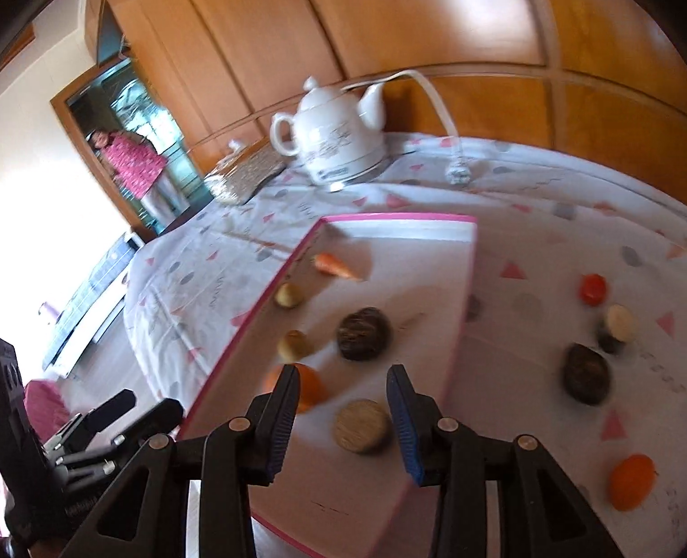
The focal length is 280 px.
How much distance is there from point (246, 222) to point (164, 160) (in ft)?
7.137

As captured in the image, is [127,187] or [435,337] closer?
[435,337]

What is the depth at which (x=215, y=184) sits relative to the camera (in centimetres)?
57.6

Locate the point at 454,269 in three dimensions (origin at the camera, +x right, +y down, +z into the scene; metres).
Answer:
(0.101, -0.010, 0.240)

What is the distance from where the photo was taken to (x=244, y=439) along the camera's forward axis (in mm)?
67

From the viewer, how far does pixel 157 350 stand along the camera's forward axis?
33.0 cm

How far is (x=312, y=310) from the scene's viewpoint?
26.7 centimetres

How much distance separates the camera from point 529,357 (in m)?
0.165

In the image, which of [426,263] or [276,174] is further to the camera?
[276,174]

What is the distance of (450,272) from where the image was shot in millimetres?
239

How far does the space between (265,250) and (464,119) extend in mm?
383

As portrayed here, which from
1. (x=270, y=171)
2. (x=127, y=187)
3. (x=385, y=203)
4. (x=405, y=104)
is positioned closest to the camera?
(x=385, y=203)

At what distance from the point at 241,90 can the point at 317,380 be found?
2.668 feet

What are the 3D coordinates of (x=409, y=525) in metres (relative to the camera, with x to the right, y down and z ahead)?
(0.041, 0.149, 0.114)

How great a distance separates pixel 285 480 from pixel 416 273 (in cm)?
20.9

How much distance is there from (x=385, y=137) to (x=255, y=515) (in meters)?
0.571

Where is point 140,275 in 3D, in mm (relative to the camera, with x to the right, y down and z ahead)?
(-486, -17, 532)

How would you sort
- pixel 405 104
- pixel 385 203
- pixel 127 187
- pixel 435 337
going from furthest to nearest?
pixel 127 187, pixel 405 104, pixel 385 203, pixel 435 337

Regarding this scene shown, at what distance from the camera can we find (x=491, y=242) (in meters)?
0.251

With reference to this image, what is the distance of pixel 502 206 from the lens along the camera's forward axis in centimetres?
26.6

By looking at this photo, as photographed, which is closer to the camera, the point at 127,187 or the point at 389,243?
the point at 389,243

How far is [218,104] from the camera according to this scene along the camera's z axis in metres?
0.746

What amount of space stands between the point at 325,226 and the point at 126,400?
0.947ft
